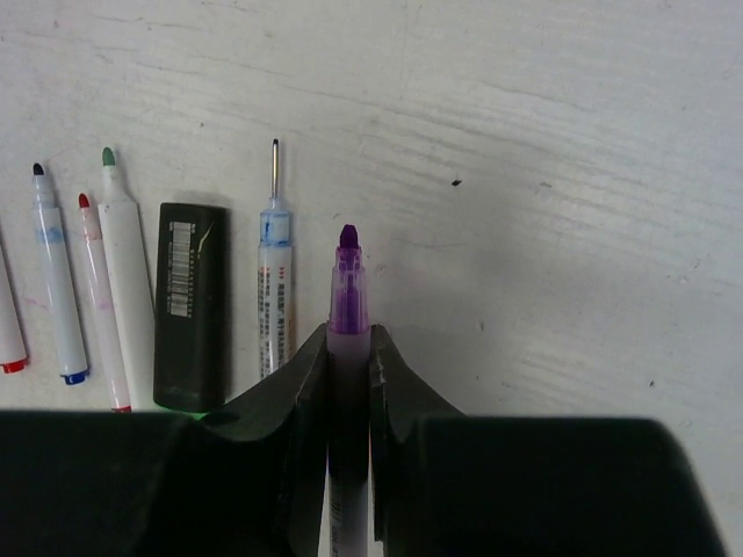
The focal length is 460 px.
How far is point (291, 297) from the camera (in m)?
0.161
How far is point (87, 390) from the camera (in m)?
0.191
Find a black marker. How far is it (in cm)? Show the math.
Location: (192, 303)
Opposite edges: (154, 307), (228, 308)
Span in the image = sqrt((228 - 154)^2 + (308 - 307)^2) = 74 px
Physical span ≈ 2.5 cm
Distance = focal length * physical span / span in the image = 460 * 2.5 / 74 = 15.5 cm
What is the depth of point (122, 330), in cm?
16.8
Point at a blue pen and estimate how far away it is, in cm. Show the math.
Location: (274, 283)
Opposite edges: (258, 258), (294, 258)
Span in the image = 294 - 258 = 36 px
Physical span ≈ 1.3 cm
Distance = focal length * physical span / span in the image = 460 * 1.3 / 36 = 16.6 cm
